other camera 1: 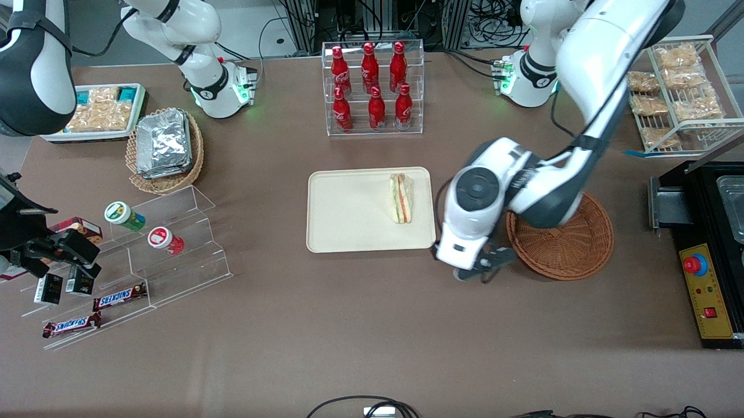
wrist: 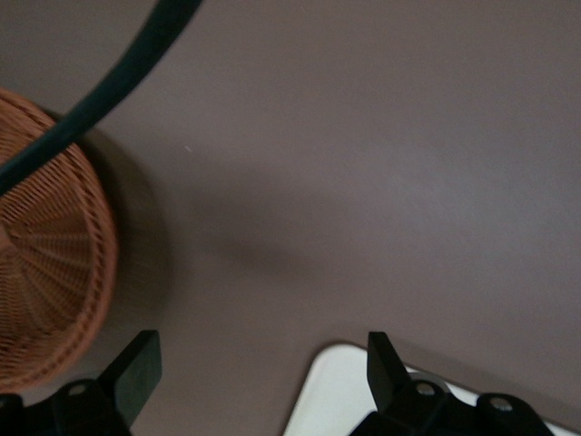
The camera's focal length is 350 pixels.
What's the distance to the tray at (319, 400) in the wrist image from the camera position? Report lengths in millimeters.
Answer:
354 mm.
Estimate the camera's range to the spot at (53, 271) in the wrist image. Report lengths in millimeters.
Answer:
354 mm.
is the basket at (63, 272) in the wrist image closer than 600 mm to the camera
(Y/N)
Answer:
Y.
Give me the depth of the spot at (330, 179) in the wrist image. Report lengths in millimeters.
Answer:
331 mm.
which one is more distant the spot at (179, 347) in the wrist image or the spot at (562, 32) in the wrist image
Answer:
The spot at (179, 347) in the wrist image.
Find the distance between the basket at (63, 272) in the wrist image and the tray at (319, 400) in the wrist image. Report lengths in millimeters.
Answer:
289 mm.
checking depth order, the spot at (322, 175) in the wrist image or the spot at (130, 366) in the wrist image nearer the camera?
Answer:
The spot at (130, 366) in the wrist image.
